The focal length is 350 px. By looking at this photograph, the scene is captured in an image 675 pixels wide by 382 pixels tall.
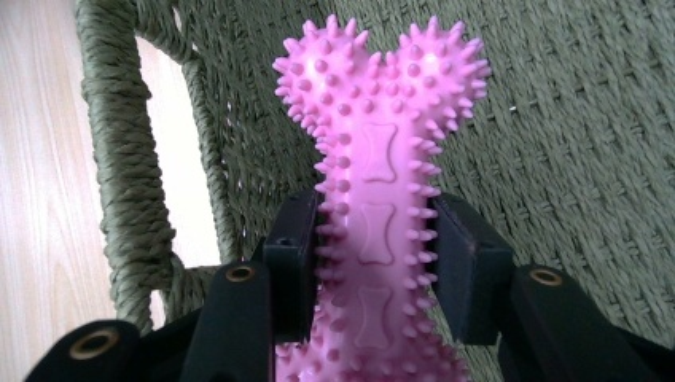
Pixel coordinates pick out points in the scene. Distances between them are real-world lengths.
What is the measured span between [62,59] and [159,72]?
0.091 meters

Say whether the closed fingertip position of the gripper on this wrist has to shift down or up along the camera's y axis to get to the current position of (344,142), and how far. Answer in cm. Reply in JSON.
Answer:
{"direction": "up", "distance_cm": 1.7}

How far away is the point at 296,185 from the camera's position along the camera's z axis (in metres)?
0.191

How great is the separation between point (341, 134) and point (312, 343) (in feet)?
0.149

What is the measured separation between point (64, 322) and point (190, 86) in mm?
204

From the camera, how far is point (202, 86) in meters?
0.137

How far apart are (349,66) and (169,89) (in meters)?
0.197

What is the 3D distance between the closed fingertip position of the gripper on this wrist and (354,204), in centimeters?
3.8

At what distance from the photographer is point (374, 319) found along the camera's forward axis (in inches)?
2.85

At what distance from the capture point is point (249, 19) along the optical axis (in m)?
0.209

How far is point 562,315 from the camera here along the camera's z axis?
0.054 meters

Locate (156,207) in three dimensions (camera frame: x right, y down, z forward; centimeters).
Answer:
(-4.6, 0.4, 8.9)

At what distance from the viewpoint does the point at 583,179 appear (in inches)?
6.36

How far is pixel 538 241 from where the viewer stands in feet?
0.534

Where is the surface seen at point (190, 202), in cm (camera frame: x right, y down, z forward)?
(-9.2, 0.8, 21.6)

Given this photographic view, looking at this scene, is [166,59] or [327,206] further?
[166,59]

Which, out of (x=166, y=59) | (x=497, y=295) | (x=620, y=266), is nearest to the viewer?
(x=497, y=295)

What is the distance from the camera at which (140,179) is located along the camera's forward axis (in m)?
0.087

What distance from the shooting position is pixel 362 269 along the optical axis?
74mm

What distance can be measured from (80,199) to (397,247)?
25.2 cm

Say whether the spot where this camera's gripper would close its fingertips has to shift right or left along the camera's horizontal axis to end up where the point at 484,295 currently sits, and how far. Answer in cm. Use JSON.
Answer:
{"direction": "right", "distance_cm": 2.0}

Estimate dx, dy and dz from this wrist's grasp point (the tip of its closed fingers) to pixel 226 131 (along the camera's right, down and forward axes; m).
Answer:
(-0.056, -0.032, 0.035)

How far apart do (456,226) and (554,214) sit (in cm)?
11.7

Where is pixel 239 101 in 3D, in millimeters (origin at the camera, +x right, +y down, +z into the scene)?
(-49, -45, 173)

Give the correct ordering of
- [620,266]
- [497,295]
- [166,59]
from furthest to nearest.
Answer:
[166,59], [620,266], [497,295]

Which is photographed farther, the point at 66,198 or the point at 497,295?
the point at 66,198
